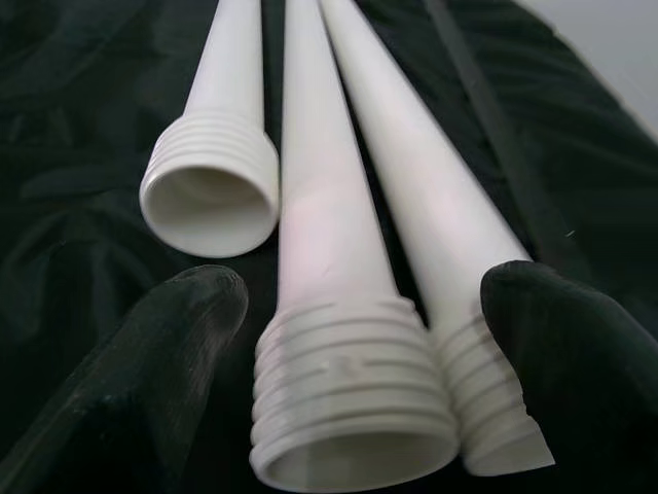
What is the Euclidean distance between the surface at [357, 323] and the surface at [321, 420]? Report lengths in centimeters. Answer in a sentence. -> A straight line from the surface at [357, 323] to the surface at [321, 420] would be 2.5 centimeters long.
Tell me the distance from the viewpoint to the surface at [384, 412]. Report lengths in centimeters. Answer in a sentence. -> The surface at [384, 412] is at a depth of 8.4 centimeters.
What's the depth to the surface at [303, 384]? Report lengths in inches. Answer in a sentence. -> The z-distance from the camera to the surface at [303, 384] is 3.6 inches.
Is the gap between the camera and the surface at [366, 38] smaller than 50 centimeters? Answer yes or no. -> yes
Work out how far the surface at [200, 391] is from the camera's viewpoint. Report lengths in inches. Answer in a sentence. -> The distance between the lens and the surface at [200, 391] is 3.1 inches.
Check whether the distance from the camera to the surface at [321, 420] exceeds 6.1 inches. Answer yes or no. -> no
